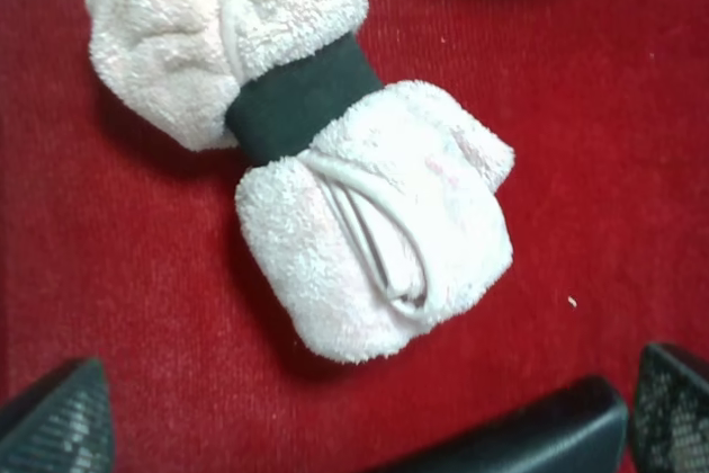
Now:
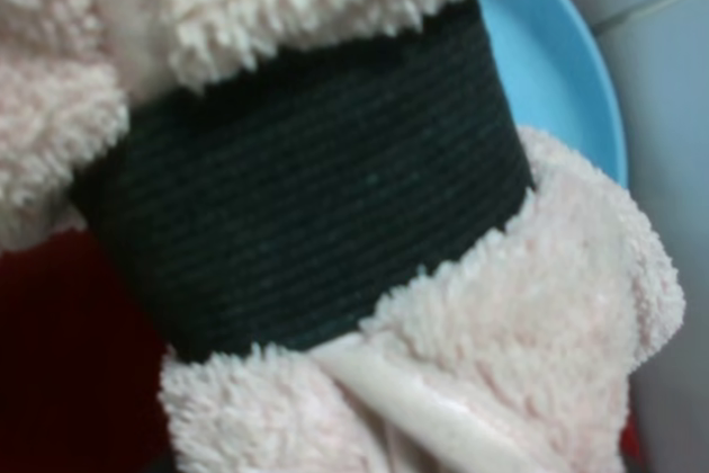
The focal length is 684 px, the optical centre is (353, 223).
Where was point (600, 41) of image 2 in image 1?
out of view
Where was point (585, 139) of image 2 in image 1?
out of view
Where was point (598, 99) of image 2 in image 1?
out of view
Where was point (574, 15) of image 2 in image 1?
out of view
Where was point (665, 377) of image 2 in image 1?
out of view
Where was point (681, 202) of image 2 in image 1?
out of view
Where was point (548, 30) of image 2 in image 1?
out of view
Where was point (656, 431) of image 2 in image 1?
out of view
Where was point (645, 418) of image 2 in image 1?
out of view
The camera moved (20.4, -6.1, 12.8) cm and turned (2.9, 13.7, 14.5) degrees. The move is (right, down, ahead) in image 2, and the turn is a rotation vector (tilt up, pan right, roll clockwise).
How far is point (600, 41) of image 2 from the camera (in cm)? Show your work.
Match in image 1: out of view, so can't triangulate
Depth ≈ 34.0 cm
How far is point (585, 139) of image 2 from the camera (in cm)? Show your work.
Match in image 1: out of view, so can't triangulate
Depth ≈ 33.2 cm
